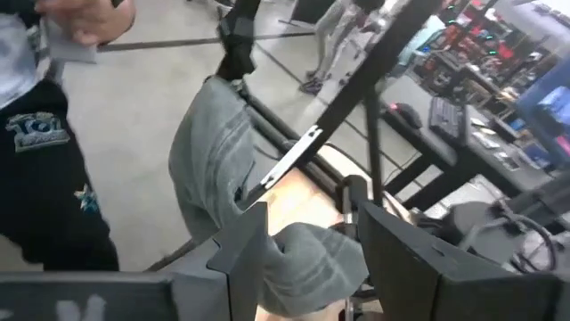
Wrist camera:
In camera coordinates, pixel 381,68 has a depth of 0.5 metres.
Measured from the camera, pixel 270,56 is 3.0 metres away.
In this image, the depth of pixel 49,183 is roughly 0.6 metres.
The range from the camera to pixel 206,74 is 2.2 metres.
